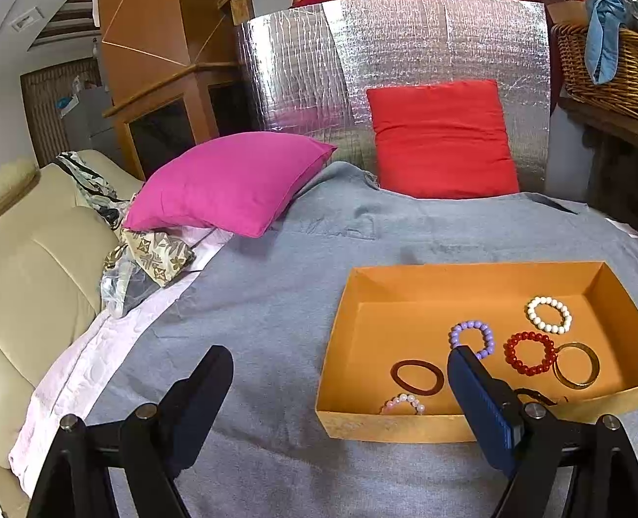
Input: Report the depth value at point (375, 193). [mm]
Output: 665
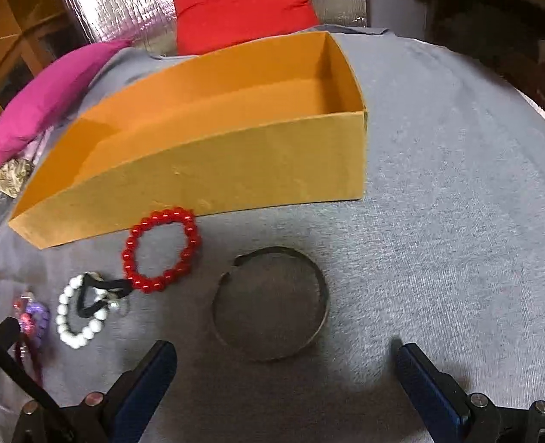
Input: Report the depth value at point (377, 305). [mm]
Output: 120
